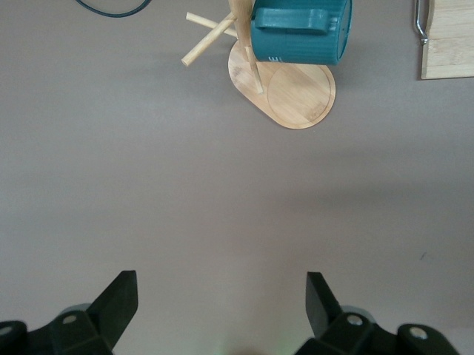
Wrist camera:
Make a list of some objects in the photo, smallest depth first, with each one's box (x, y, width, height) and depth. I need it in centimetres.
1. teal mug: [251, 0, 102, 65]; 28.4 cm
2. wooden board: [421, 0, 53, 79]; 51.0 cm
3. wooden board: [228, 41, 108, 88]; 54.6 cm

